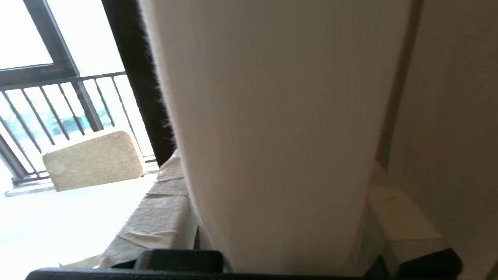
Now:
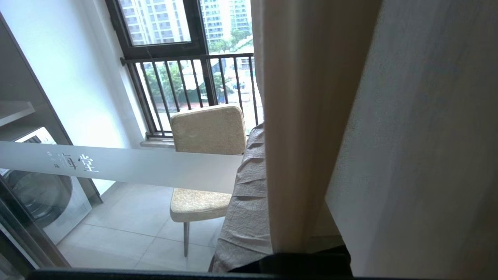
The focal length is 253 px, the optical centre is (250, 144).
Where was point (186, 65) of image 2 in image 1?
[53, 91]
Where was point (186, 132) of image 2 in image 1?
[66, 167]
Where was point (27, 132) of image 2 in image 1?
out of view
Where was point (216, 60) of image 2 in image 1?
[91, 81]
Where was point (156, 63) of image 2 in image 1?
[9, 93]
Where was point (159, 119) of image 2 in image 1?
[28, 159]
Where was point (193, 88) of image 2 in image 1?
[69, 116]
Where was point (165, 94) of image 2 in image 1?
[30, 128]
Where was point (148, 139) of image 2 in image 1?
[16, 186]
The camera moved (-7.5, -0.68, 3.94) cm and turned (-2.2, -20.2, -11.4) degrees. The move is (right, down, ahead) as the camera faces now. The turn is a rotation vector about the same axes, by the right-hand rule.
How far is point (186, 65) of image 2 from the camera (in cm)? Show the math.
In image 1: (53, 91)
Lens distortion: small
Corrected for the turn = (53, 91) rotated by (2.2, 20.2, 11.4) degrees = (180, 66)
Shift in x = 180 - 186 = -6 px, too small to triangulate
Estimated depth ≈ 208.5 cm
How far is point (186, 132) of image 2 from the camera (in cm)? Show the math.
In image 1: (66, 167)
Lens distortion: small
Corrected for the turn = (66, 167) rotated by (2.2, 20.2, 11.4) degrees = (178, 131)
Shift in x = 178 - 186 = -8 px, too small to triangulate
Estimated depth ≈ 179.5 cm
